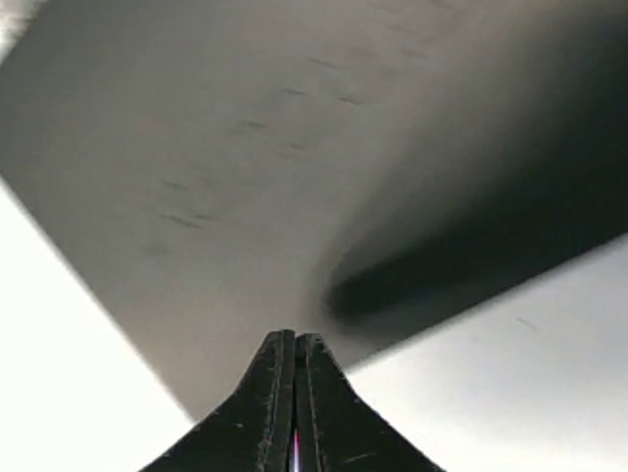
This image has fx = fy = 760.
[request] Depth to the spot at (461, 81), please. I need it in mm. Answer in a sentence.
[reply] The spot at (461, 81) is at a depth of 124 millimeters.
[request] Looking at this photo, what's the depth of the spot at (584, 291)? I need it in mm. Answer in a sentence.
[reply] Relative to the camera, the spot at (584, 291) sits at a depth of 156 millimeters.
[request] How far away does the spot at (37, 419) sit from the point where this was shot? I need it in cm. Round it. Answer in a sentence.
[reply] The spot at (37, 419) has a depth from the camera of 27 centimeters.
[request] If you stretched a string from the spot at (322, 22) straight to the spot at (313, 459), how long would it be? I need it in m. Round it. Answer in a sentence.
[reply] The 3D distance between the spot at (322, 22) and the spot at (313, 459) comes to 0.08 meters.
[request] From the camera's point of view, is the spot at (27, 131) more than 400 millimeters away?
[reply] no
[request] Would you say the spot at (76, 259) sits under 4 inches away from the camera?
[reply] no
